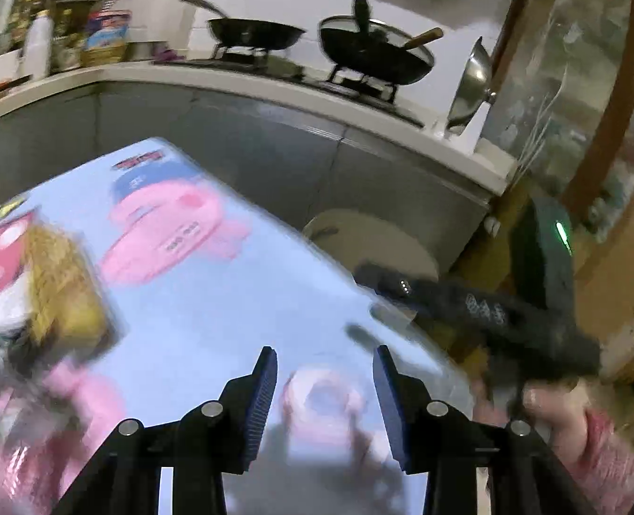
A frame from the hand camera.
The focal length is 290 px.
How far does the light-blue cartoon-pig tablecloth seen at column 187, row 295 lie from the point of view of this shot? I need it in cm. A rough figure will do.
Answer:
roughly 23 cm
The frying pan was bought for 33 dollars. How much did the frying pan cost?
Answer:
33 dollars
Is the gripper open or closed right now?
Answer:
The gripper is open.
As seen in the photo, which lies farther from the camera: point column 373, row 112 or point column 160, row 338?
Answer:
point column 373, row 112
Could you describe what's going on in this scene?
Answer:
This is a slightly blurry view of a kitchen, with a light-blue table surface decorated with a pink cartoon character in front of a curved counter. Two dark pans sit on the stove, and some packaged items are on the left side of the table. On the right, a hand is near a black device with a green light, while black gripper fingers reach in from the bottom.
